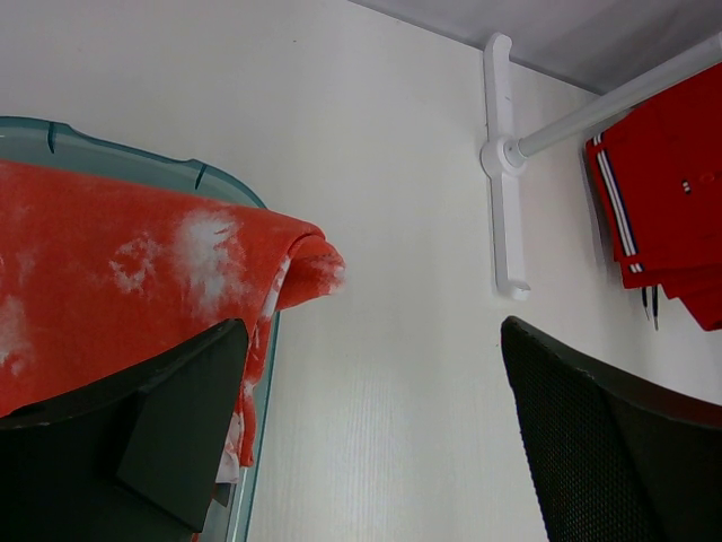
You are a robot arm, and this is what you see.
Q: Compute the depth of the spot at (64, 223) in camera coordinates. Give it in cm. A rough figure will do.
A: 26 centimeters
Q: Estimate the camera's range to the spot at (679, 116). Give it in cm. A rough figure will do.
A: 55 centimeters
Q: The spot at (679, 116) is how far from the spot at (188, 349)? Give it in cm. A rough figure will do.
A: 66 centimeters
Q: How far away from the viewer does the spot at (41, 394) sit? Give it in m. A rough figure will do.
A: 0.27 meters
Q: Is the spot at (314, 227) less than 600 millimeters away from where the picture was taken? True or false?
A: True
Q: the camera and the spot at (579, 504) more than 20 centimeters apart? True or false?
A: False
